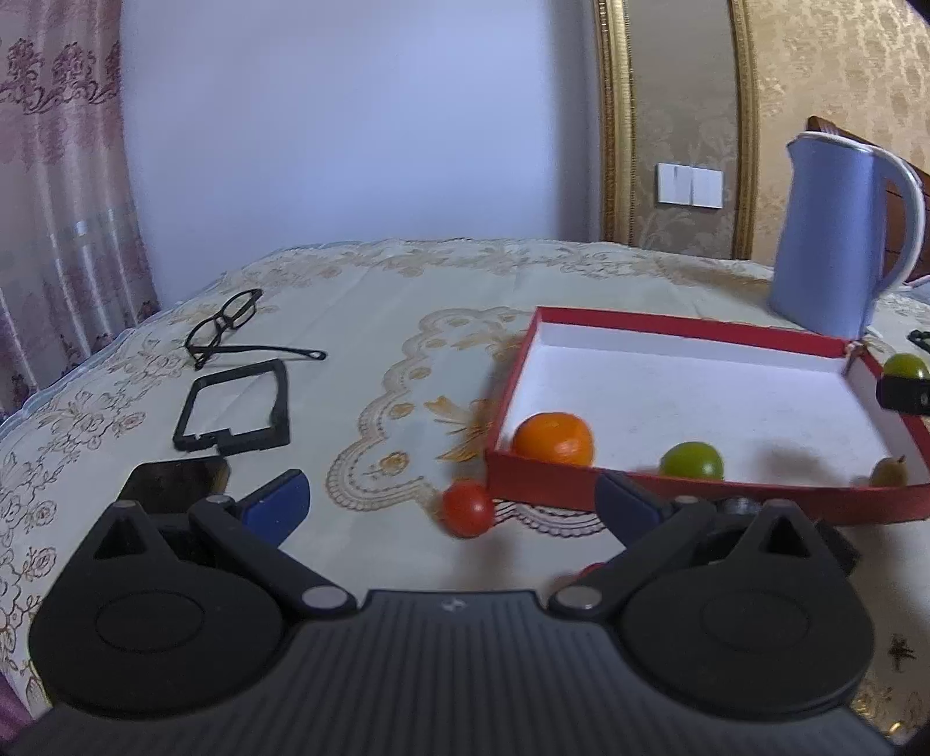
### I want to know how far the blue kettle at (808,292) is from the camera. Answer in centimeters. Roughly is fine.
Close to 37 cm.

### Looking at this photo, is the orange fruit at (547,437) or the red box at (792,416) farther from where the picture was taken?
I'd go with the red box.

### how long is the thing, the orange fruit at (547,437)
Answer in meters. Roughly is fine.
About 0.04 m.

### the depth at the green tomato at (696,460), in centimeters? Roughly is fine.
The depth is 19 cm.

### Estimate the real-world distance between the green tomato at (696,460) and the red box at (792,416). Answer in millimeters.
Just about 148 mm.

